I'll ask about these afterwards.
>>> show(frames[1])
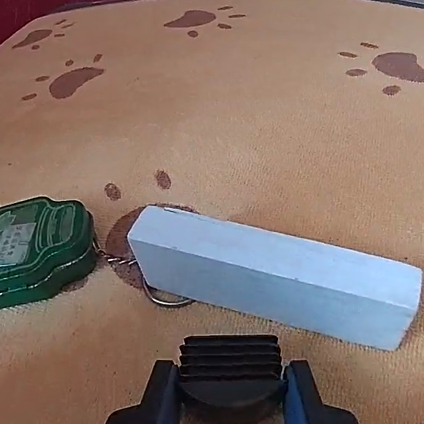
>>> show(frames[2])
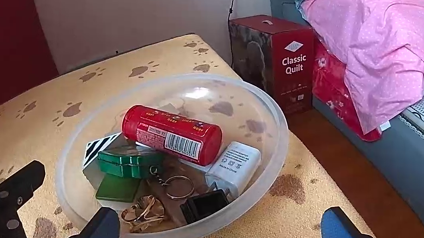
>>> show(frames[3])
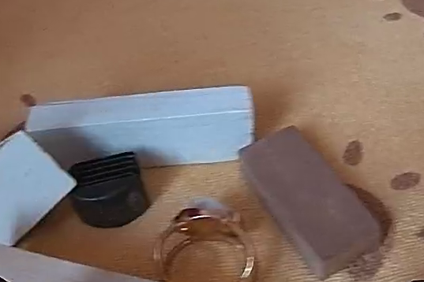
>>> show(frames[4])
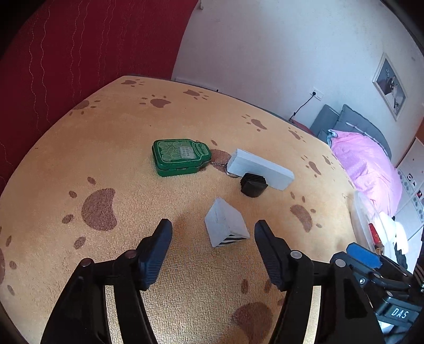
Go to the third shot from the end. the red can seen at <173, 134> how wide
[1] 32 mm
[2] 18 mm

[1] 32 mm

